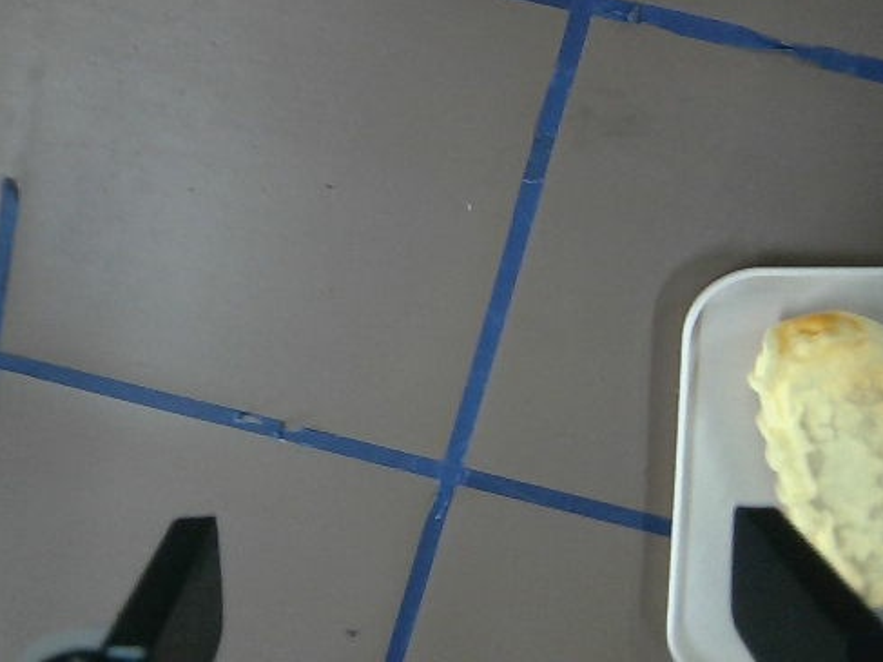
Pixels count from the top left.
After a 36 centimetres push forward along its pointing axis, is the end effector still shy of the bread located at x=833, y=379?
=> no
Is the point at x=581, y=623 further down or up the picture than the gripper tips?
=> down
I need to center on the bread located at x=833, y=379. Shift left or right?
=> right
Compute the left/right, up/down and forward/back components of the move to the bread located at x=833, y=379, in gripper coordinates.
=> right: 16.9 centimetres, down: 3.0 centimetres, forward: 19.8 centimetres
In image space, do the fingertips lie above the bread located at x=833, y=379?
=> no
